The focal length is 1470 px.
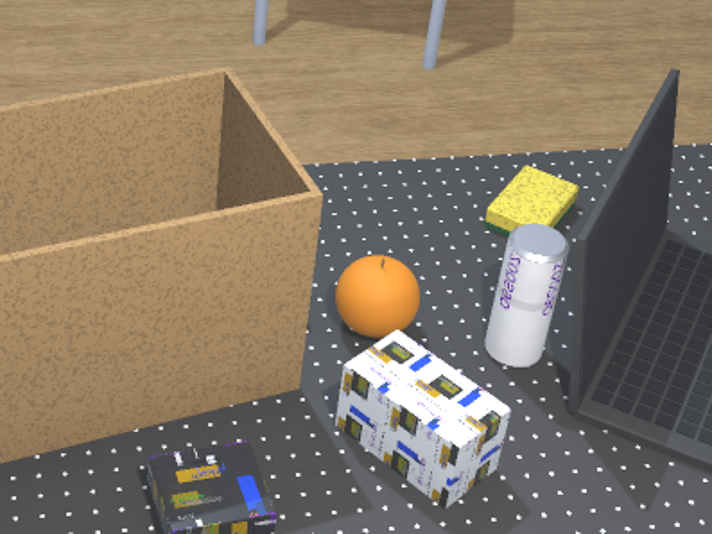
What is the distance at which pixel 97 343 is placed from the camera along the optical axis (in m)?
1.18

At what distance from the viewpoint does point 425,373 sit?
125.5 cm

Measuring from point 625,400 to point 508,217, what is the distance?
0.833 ft

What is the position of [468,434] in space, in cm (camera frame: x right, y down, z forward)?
(9.0, 13.5, 120.6)

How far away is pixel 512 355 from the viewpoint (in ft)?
4.49

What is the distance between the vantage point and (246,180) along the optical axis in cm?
131.9

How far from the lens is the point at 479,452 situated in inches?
48.53

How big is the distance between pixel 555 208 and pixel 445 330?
210mm

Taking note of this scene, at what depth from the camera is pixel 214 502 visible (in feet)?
3.87

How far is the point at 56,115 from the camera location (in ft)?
4.13

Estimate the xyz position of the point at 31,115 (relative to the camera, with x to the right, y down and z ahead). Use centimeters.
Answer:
(-27.9, -13.1, 124.6)

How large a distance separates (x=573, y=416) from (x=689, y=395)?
0.11 meters

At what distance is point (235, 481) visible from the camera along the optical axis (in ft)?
3.93

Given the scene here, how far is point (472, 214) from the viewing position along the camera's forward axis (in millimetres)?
1555

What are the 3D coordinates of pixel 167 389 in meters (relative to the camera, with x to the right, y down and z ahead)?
(-0.161, 0.105, 1.252)
